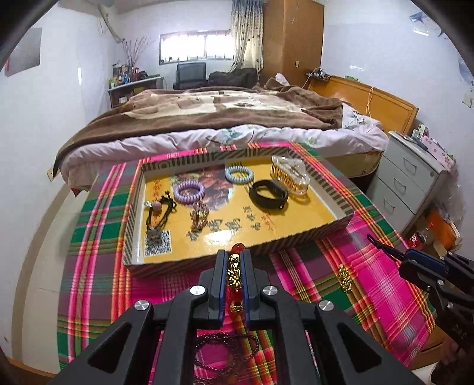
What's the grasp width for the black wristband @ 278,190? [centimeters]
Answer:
Around 6.4 centimeters
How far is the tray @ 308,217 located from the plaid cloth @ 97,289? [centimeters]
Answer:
Around 32.9 centimeters
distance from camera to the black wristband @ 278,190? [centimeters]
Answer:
Around 30.0 centimeters
